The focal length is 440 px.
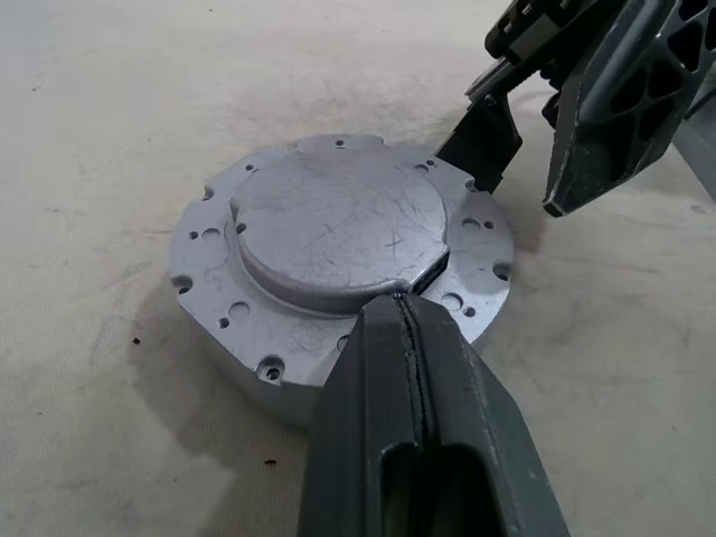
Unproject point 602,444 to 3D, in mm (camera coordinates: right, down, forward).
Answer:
(70, 48, 124)

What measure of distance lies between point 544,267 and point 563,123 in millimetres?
77

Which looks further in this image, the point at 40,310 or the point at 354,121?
the point at 354,121

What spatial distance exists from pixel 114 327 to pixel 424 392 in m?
0.119

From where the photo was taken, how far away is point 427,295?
11.1 centimetres

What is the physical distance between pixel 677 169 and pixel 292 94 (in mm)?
212

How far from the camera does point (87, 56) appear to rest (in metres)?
0.261

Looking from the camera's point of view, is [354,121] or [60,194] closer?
[60,194]

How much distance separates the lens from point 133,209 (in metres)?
0.177

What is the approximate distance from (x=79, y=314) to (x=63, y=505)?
0.060 meters

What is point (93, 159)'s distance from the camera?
0.196m

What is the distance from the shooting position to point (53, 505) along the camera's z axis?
0.108 metres

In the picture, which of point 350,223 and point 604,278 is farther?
point 604,278

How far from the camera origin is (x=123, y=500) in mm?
110

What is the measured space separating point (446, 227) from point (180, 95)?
0.189 meters

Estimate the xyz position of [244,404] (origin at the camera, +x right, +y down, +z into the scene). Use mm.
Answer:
(-33, 37, 128)

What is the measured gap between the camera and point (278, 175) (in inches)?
5.31

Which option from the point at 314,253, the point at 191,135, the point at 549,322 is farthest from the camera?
the point at 191,135

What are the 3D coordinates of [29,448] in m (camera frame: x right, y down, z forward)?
(-0.088, 0.046, 0.116)

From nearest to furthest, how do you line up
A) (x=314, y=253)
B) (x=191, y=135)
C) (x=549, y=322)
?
(x=314, y=253) → (x=549, y=322) → (x=191, y=135)

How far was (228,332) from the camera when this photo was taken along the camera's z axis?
10.4cm

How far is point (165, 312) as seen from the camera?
14.6 cm
